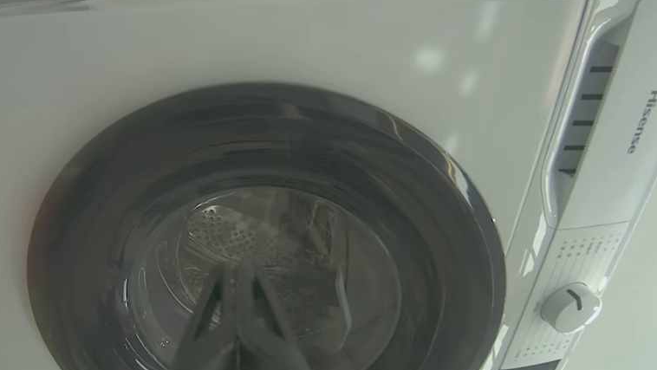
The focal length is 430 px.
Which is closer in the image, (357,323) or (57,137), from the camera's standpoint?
(57,137)

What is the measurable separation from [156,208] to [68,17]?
0.17 meters

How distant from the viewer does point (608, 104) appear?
0.40m

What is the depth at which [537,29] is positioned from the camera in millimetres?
370

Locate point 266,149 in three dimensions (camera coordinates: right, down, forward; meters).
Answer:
(-0.052, -0.029, 0.361)

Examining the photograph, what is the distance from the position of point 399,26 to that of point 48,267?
0.38 metres

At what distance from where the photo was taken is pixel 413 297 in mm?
435

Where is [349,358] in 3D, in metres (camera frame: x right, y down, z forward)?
(0.027, 0.205, 0.494)

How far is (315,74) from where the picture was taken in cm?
36.4

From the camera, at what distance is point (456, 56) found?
37.0cm

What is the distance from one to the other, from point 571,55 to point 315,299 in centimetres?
32.3

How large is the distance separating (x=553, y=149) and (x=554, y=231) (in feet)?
0.29

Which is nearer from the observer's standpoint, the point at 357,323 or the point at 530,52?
the point at 530,52

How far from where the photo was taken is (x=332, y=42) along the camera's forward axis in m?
0.36

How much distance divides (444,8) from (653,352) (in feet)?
1.94

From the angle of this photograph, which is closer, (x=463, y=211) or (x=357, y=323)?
(x=463, y=211)

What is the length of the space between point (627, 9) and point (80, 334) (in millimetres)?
563

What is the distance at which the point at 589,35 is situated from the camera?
0.38 m

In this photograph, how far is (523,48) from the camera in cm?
37.4

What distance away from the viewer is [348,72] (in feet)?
1.20

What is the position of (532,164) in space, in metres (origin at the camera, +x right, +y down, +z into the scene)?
(0.175, -0.016, 0.413)
